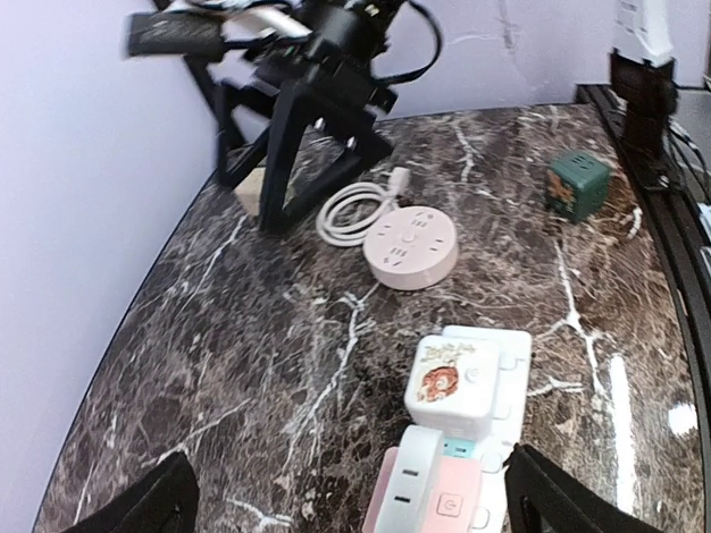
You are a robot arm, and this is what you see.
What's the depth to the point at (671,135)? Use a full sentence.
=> The depth at the point at (671,135) is 0.390 metres.
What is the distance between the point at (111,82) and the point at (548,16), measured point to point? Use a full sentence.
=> The point at (111,82) and the point at (548,16) are 0.750 metres apart.
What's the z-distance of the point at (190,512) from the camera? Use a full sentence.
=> From the look of it, the point at (190,512) is 0.083 metres from the camera.
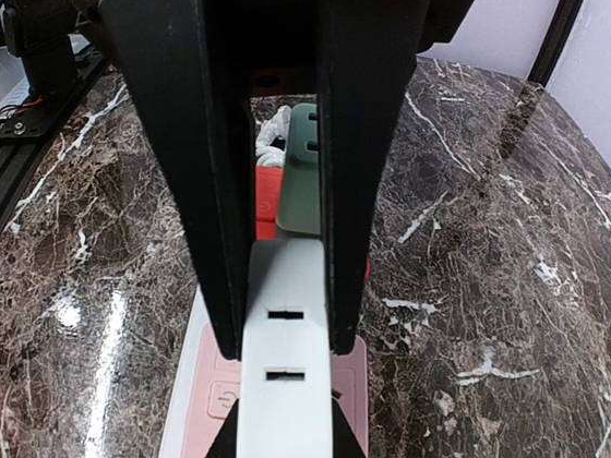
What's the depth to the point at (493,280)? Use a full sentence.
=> The depth at the point at (493,280) is 0.265 metres.
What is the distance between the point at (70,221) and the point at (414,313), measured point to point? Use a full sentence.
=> The point at (70,221) and the point at (414,313) are 0.263 metres apart.
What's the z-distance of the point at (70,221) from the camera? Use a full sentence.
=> From the look of it, the point at (70,221) is 0.251 metres from the camera.
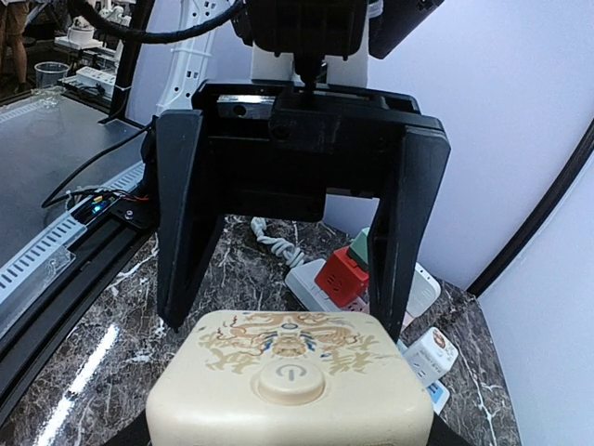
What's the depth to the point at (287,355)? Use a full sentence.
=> The depth at the point at (287,355) is 0.069 metres.
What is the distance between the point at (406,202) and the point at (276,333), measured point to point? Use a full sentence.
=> The point at (406,202) and the point at (276,333) are 0.061 metres apart.
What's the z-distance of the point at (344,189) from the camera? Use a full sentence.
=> From the look of it, the point at (344,189) is 0.151 metres from the camera.
